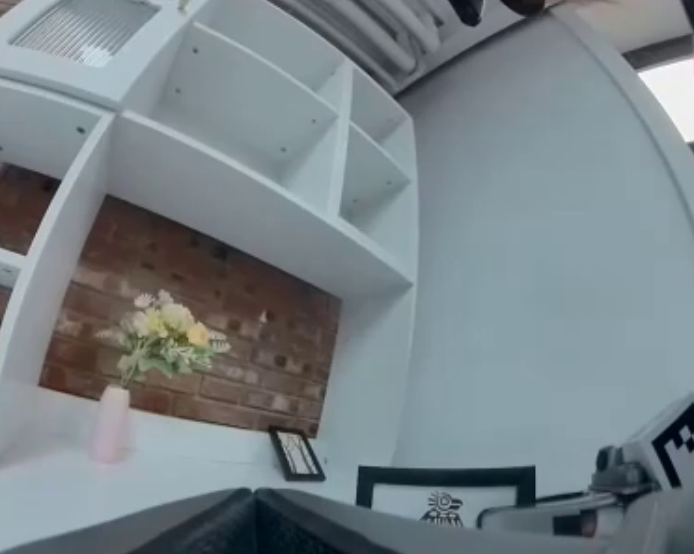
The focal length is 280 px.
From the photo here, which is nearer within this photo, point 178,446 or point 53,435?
point 53,435

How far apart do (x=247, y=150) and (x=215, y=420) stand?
2.418 ft

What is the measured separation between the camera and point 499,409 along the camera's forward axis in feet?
2.539

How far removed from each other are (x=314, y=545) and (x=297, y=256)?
2.072 feet

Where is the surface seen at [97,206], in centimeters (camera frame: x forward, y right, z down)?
(39.8, -44.3, -16.3)

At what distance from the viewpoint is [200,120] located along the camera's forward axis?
65.1 centimetres

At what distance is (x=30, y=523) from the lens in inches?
2.94

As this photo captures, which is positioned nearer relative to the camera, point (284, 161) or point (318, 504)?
point (318, 504)

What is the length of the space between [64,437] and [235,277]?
1.813 ft

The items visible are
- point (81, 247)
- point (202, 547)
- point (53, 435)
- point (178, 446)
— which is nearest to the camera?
point (202, 547)

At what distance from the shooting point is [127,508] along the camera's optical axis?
17.6 cm

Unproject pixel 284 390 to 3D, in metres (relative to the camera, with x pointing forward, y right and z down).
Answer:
(0.748, -0.167, 0.324)

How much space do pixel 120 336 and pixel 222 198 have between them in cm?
32.8

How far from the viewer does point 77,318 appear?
398mm

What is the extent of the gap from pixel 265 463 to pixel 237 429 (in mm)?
124

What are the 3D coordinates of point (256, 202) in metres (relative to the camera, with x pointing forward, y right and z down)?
(0.496, -0.155, -0.139)

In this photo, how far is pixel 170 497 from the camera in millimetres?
245

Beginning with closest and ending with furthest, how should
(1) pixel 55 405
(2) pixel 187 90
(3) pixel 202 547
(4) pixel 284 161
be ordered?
(3) pixel 202 547 < (1) pixel 55 405 < (2) pixel 187 90 < (4) pixel 284 161

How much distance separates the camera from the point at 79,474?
7.41 inches

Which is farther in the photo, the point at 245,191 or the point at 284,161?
the point at 284,161

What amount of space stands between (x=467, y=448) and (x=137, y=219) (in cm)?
110.0

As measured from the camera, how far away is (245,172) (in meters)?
0.433

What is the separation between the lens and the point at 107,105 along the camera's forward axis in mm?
286
